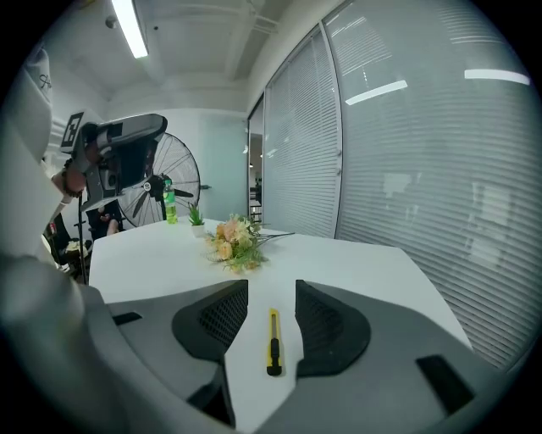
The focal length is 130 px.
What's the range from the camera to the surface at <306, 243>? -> Approximately 16.6 inches.
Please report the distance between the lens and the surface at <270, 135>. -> Approximately 51.4 inches.
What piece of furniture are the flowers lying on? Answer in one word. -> Table
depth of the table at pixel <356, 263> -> Approximately 11.5 inches.
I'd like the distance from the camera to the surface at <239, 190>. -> Approximately 92.4 inches.
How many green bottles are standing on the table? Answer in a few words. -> One green bottle
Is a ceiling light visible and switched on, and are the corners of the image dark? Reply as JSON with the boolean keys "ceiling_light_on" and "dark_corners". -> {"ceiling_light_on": true, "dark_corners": true}
